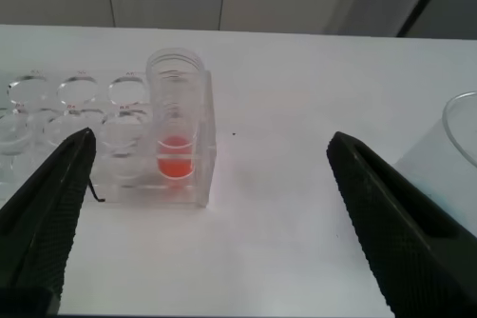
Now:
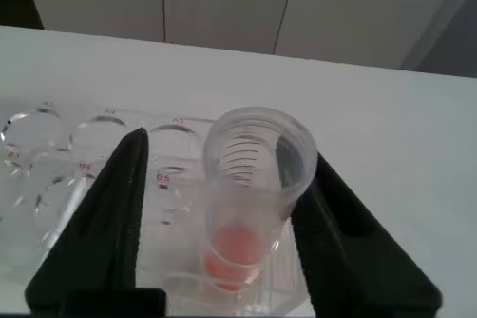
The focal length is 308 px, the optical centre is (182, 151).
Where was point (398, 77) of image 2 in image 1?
[291, 40]
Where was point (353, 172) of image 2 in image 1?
[257, 109]
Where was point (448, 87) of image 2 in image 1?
[325, 44]
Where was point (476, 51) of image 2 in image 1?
[377, 19]
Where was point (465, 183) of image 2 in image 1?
[331, 108]
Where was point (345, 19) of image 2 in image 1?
out of view
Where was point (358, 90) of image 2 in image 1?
[262, 53]
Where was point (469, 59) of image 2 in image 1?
[373, 26]
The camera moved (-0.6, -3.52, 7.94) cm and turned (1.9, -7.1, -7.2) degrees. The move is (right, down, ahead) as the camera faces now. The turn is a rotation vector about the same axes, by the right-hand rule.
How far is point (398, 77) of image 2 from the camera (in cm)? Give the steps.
Match in image 1: (291, 40)
Lens distortion: small
With the camera's turn undone = (291, 40) rotated by (-1.9, 7.1, 7.2) degrees = (348, 63)
Disparity in x = 348 - 398 = -50 px
Pixels from centre = 348 - 182 = 166 px
Depth = (focal length * move right - pixels from centre * move ahead) / disparity = (308 * (-0.6) - 166 * 7.94) / (-50) = (-184.8 - 1318.04) / (-50) = -1502.84 / (-50) = 30.1 cm
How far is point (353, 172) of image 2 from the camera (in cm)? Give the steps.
Match in image 1: (257, 109)
Lens distortion: small
With the camera's turn undone = (257, 109) rotated by (-1.9, 7.1, 7.2) degrees = (303, 130)
Disparity in x = 303 - 353 = -50 px
Pixels from centre = 303 - 182 = 121 px
Depth = (focal length * move right - pixels from centre * move ahead) / disparity = (308 * (-0.6) - 121 * 7.94) / (-50) = (-184.8 - 960.74) / (-50) = -1145.54 / (-50) = 22.9 cm
